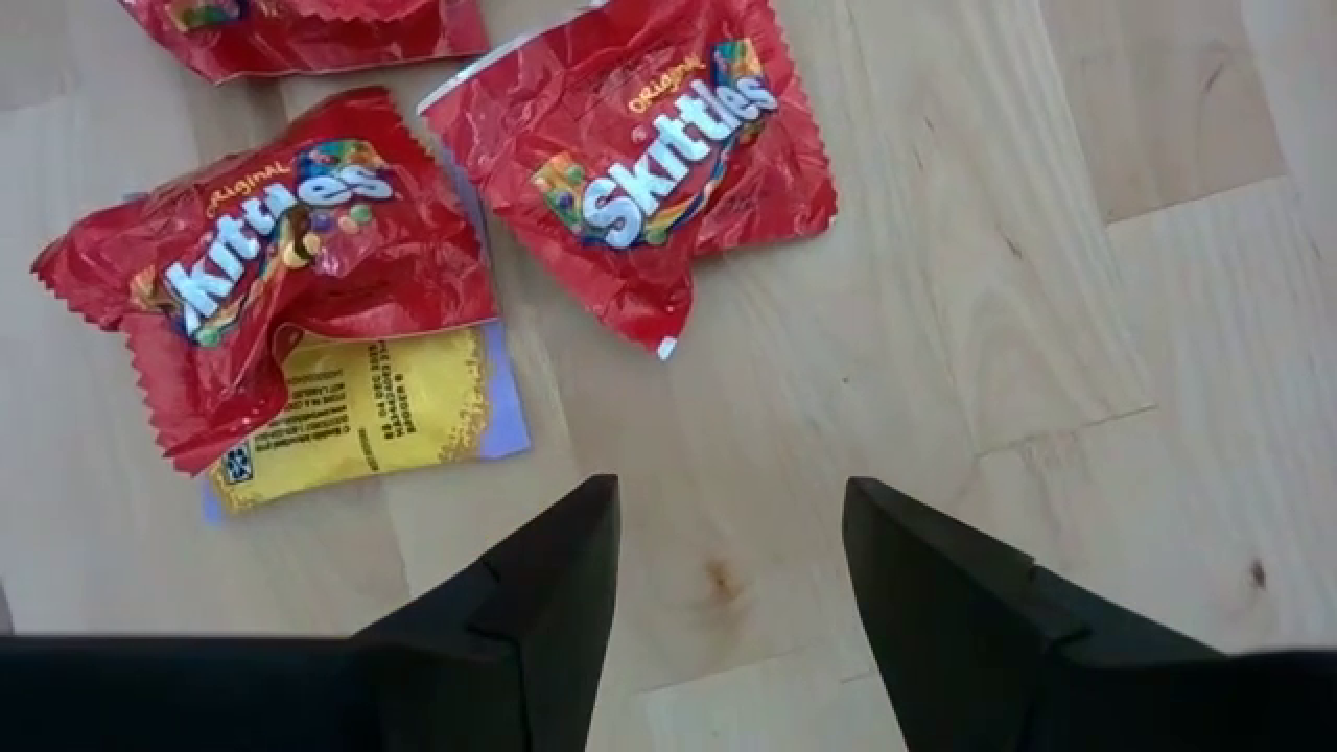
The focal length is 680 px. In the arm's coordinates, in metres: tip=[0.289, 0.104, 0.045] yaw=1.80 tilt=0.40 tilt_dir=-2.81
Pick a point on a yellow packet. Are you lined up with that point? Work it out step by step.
Yellow packet: at (368, 418)
Spot straight below the gripper: (727, 463)
Gap right in the picture: about -0.079 m
Gap up in the picture: about 0.011 m
Picture right, in the arm's axes = (cos(yaw), sin(yaw)) = (cos(1.80), sin(1.80)) = (-0.227, 0.974)
Picture up, in the arm's axes = (-sin(yaw), cos(yaw)) = (-0.974, -0.227)
Move = gap right * picture right + gap up * picture up = -0.079 * (-0.227, 0.974) + 0.011 * (-0.974, -0.227) = (0.007, -0.079) m
New position = tip + move = (0.289, 0.104) + (0.007, -0.079) = (0.296, 0.025) m
Distance to move = sqrt(0.007^2 + (-0.079)^2) = 0.079 m
Lined up (within 0.02 m)? 0.079 >= 0.02, so no
